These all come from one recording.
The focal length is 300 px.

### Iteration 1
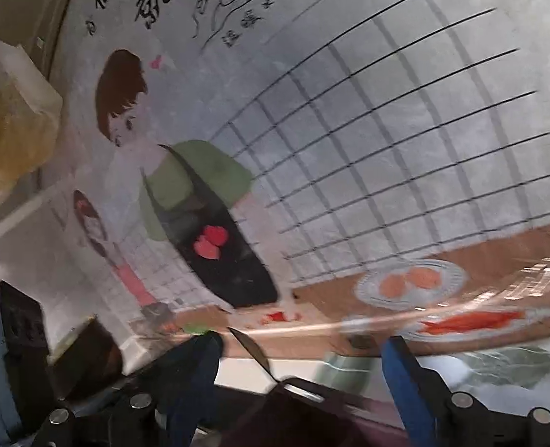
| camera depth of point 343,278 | 31 cm |
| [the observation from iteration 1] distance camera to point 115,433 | 5 cm |
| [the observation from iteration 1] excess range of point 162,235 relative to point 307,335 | 9 cm |

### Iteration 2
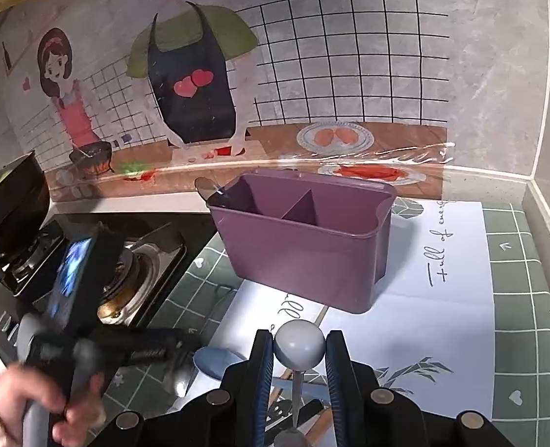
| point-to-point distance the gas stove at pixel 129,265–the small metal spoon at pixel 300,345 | 37 cm |
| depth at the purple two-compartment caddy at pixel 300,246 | 28 cm |
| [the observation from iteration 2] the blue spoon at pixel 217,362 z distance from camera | 28 cm |
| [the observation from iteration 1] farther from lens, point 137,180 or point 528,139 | point 137,180 |

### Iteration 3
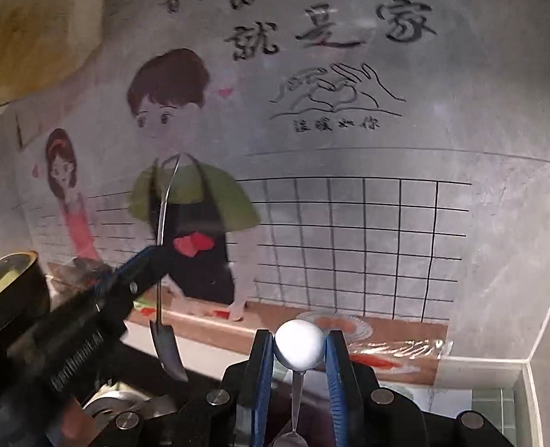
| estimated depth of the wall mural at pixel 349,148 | 32 cm |
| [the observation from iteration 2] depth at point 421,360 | 24 cm |

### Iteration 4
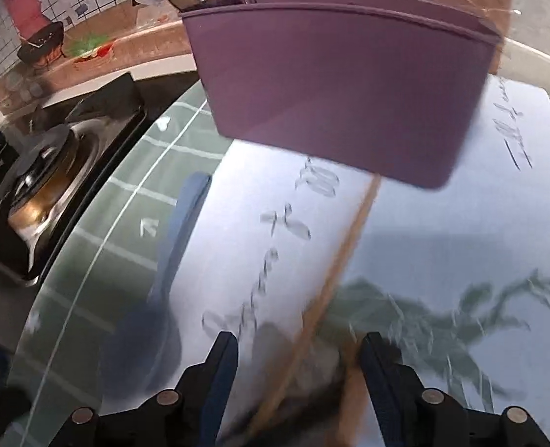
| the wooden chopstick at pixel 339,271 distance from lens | 16 cm |
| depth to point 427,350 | 12 cm |
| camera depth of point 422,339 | 13 cm |
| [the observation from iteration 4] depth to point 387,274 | 15 cm |
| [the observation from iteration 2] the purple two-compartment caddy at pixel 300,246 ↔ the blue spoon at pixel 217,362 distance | 14 cm |

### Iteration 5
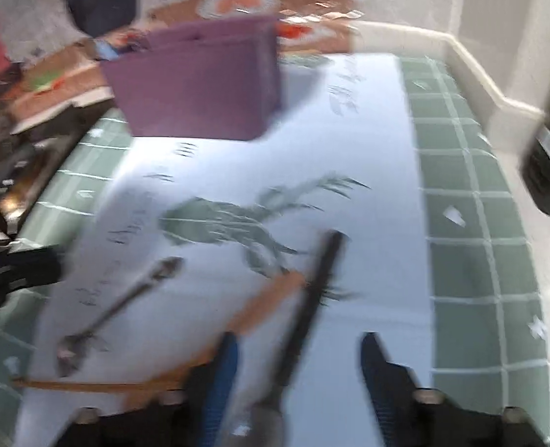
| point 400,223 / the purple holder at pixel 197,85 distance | 21 cm |
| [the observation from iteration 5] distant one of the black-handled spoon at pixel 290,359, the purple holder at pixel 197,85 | the purple holder |
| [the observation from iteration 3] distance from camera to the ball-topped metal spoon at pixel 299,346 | 10 cm |
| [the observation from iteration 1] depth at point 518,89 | 14 cm |
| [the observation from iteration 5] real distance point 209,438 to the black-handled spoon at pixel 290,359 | 10 cm |
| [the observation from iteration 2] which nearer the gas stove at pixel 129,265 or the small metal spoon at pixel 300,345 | the small metal spoon |
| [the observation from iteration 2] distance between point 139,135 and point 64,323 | 50 cm |
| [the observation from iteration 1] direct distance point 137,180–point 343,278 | 33 cm |
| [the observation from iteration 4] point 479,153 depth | 19 cm |
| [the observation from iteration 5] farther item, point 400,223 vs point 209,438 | point 400,223 |
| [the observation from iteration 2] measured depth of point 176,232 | 42 cm |
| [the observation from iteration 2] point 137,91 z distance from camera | 50 cm |
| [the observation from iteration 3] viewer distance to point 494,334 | 31 cm |
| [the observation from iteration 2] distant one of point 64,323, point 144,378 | point 144,378 |
